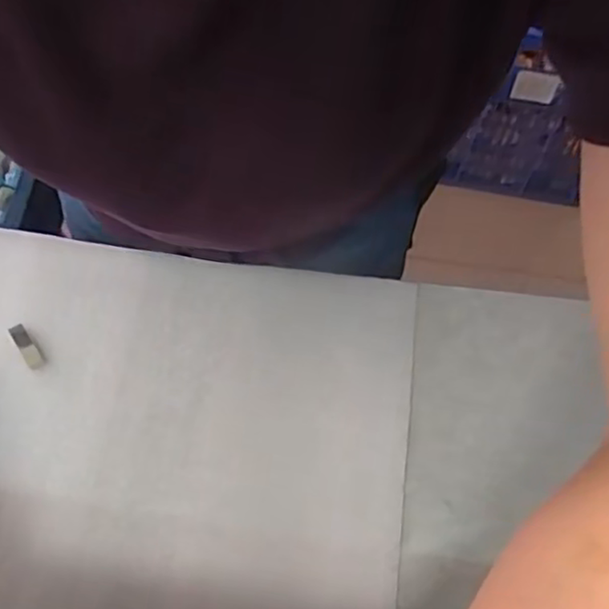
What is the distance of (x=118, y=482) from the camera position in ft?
1.33

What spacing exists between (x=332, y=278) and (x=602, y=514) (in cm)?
34.7

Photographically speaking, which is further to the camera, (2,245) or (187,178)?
(2,245)

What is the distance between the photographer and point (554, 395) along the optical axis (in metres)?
0.47

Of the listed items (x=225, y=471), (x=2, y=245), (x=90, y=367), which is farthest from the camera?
(x=2, y=245)

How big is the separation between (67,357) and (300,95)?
0.962ft

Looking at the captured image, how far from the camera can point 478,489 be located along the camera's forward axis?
1.392ft

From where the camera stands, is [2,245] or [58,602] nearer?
[58,602]

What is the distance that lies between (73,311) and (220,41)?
0.983ft

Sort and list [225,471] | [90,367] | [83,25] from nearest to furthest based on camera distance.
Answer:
[83,25]
[225,471]
[90,367]

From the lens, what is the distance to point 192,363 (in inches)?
17.94

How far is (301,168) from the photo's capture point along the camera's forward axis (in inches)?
10.98

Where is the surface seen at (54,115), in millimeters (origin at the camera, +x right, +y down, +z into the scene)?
(-98, -73, 252)

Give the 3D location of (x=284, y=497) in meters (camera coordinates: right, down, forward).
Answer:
(-0.013, 0.128, 0.407)

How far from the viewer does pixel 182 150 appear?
27.4 centimetres

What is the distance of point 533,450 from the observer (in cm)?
44.2

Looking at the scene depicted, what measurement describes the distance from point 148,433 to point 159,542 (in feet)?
0.25

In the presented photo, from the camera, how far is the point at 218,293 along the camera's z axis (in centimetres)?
48.8

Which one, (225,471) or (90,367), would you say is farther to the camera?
(90,367)

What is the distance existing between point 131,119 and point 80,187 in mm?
48

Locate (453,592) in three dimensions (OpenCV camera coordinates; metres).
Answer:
(0.093, 0.179, 0.382)

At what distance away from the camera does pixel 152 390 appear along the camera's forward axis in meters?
0.44

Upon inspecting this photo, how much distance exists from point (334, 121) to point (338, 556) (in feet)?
0.86
